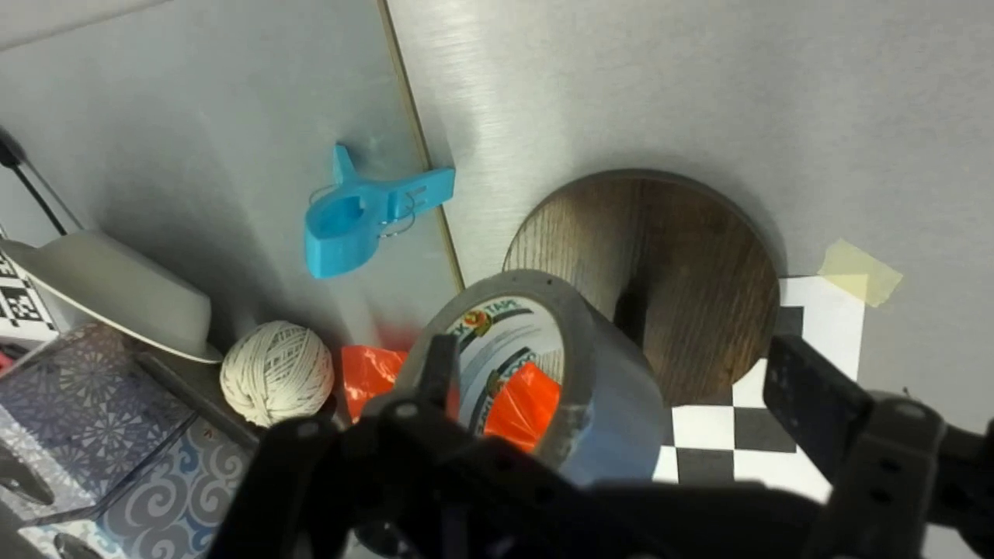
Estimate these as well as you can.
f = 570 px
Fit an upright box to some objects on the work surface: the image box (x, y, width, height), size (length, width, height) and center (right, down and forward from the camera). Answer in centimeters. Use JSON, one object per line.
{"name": "blue plastic clip", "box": [304, 144, 150, 135], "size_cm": [6.9, 2.4, 11.5], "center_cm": [-7.2, -4.4, 31.4]}

